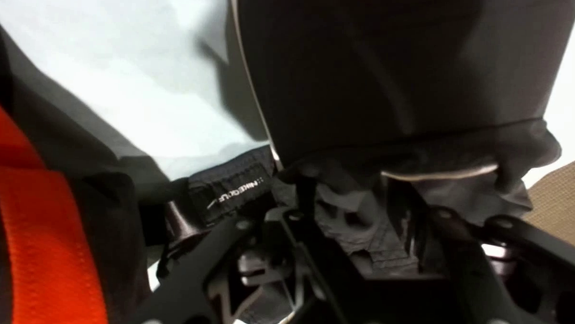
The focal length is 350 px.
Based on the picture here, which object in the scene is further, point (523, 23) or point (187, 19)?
point (187, 19)

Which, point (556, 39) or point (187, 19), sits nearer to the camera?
point (556, 39)

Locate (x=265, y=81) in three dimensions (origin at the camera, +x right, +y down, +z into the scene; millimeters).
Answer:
(-8, -28, 124)

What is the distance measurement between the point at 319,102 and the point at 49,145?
0.128 m

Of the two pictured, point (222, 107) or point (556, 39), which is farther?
point (222, 107)

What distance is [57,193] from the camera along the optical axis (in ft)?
0.418

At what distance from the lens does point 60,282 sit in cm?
11.9

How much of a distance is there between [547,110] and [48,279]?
230mm

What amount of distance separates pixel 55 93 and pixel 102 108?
1.8 centimetres

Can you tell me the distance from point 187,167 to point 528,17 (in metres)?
0.152

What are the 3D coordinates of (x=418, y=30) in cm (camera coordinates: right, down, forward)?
(3.8, -3.8, 10.2)

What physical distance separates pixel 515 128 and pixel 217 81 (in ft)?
0.370

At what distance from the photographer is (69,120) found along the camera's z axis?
0.508 ft

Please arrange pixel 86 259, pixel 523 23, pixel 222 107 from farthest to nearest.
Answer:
pixel 222 107
pixel 86 259
pixel 523 23

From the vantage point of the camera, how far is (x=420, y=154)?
11.9 centimetres

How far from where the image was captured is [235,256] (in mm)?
104

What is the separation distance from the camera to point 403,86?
111 millimetres

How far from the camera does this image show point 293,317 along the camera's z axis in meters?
0.085

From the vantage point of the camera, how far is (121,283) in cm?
14.3

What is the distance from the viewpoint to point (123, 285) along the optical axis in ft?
0.473

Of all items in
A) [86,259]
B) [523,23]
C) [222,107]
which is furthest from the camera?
[222,107]

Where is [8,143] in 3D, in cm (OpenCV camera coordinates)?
(-9.8, -0.6, 12.5)

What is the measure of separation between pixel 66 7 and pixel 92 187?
0.222 ft
